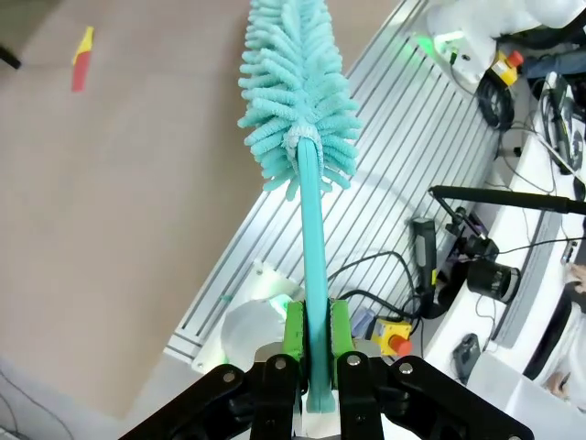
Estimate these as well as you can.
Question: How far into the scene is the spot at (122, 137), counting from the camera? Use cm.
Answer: 35.5 centimeters

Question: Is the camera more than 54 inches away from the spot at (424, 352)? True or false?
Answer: false

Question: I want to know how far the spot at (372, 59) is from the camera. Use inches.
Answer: 24.1 inches

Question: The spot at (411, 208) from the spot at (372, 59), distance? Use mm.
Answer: 331 millimeters

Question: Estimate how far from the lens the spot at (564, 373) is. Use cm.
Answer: 94.1 centimeters

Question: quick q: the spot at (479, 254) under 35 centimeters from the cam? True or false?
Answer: false

